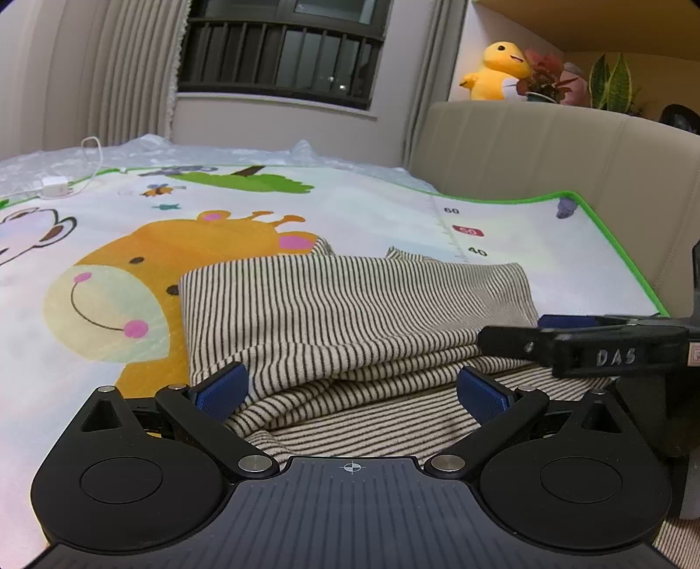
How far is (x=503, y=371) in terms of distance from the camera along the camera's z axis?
19.2 cm

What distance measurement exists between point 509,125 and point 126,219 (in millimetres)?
827

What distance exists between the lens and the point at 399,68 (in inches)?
68.35

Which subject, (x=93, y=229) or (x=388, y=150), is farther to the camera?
(x=388, y=150)

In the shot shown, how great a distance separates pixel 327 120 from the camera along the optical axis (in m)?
1.876

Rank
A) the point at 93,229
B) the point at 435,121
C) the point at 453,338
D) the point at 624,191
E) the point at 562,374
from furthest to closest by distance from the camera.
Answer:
the point at 435,121
the point at 624,191
the point at 93,229
the point at 453,338
the point at 562,374

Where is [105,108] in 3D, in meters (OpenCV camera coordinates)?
(-1.562, -1.136, 1.393)

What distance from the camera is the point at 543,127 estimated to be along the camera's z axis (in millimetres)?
568

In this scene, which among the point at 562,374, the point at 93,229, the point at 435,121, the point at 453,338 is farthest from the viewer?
the point at 435,121

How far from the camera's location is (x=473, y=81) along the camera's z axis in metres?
0.995

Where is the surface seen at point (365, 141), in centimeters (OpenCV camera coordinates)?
(9.5, -94.5, 196.8)

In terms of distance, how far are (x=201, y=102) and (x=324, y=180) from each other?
165.5 cm

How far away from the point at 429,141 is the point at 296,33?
1.384m

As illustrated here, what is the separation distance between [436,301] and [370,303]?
5.1cm

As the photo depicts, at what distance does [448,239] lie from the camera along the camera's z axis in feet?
1.542

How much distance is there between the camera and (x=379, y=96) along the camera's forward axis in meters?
1.831

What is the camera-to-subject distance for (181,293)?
0.191 m

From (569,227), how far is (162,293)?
59.3 centimetres

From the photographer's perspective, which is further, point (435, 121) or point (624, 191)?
point (435, 121)

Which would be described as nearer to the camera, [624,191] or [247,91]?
[624,191]

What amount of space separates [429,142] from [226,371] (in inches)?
47.83

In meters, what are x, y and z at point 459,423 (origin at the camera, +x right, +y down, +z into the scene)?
(0.057, 0.072, 0.155)

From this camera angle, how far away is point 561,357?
0.136m
